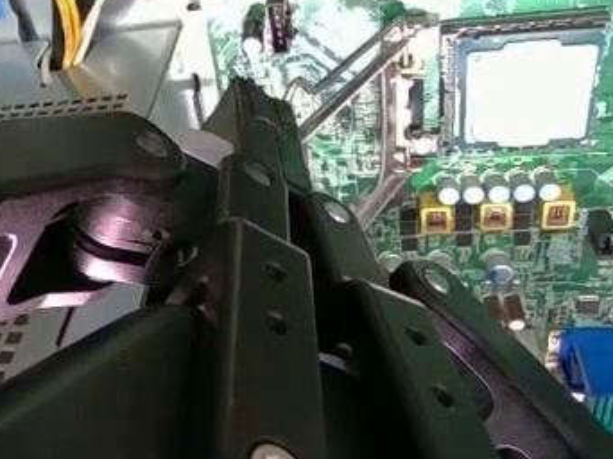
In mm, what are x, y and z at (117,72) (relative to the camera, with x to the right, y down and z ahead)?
(-52, -44, 190)

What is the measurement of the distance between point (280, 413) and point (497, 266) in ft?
0.623

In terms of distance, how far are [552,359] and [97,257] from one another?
0.220m

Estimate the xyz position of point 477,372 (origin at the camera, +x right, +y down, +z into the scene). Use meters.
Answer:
(0.026, 0.022, 0.115)

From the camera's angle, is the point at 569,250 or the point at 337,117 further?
the point at 569,250

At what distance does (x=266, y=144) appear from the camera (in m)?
0.140

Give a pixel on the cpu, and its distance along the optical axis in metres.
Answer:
(520, 92), 0.204 metres

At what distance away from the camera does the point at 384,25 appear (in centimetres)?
19.9

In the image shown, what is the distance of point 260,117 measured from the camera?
149 mm

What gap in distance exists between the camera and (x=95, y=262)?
109 millimetres

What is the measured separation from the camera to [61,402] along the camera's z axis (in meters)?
0.067

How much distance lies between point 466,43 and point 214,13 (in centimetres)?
7.0

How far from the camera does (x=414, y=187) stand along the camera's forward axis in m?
0.237

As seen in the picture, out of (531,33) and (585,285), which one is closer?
(531,33)

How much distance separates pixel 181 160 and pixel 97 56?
0.338 feet

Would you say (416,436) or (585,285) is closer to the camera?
(416,436)

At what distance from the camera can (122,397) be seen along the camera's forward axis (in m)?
0.072

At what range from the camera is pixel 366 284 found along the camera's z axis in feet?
0.348
